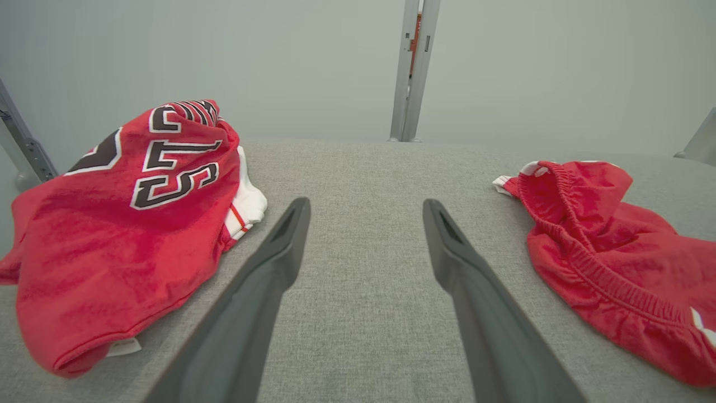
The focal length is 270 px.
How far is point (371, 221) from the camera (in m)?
0.263
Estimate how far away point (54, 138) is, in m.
0.697
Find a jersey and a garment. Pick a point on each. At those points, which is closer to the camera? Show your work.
Jersey: at (129, 224), depth ≈ 19.2 cm
Garment: at (604, 245), depth ≈ 21.8 cm
Compare the depths: 19.2 < 21.8
Answer: jersey
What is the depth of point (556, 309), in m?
0.196
